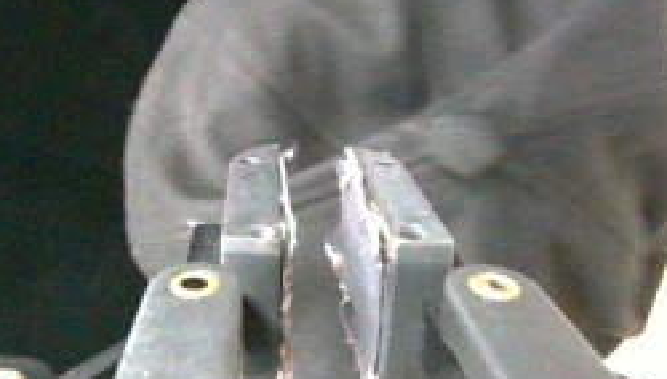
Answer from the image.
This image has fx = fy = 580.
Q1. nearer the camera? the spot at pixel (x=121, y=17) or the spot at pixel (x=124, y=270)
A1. The spot at pixel (x=121, y=17).

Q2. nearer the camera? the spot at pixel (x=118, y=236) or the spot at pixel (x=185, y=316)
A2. The spot at pixel (x=185, y=316).

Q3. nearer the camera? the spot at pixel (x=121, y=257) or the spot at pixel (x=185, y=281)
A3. The spot at pixel (x=185, y=281).

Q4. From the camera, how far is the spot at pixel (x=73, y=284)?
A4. Around 1.25 m.

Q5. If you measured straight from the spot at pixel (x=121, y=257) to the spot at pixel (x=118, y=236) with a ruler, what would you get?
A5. Around 0.06 m.

